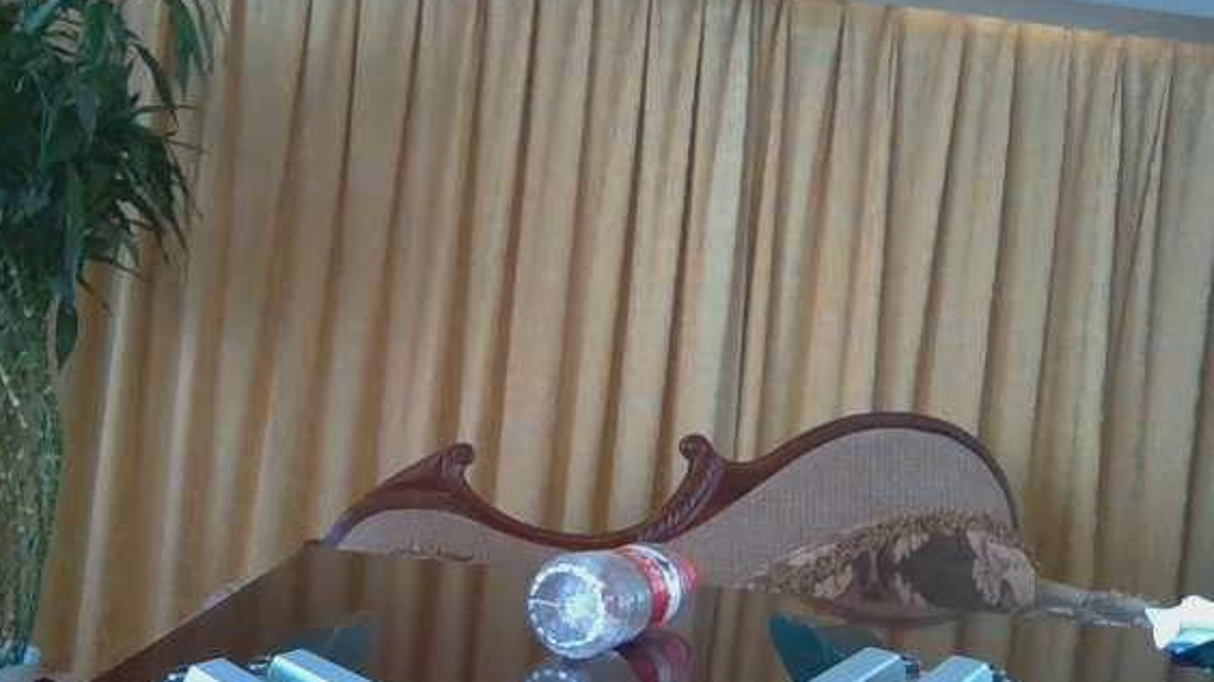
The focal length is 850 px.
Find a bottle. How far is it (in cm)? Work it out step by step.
Location: (598, 598)
Edge pixels: (605, 551), (618, 645)
Span in pixels = √((618 - 605)² + (645 - 551)²) = 95 px
True span ≈ 5.8 cm
Depth = focal length × true span / span in pixels = 850 × 5.8 / 95 = 51.9 cm
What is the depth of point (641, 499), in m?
2.507
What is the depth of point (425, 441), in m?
2.502
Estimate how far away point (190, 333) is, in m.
2.487
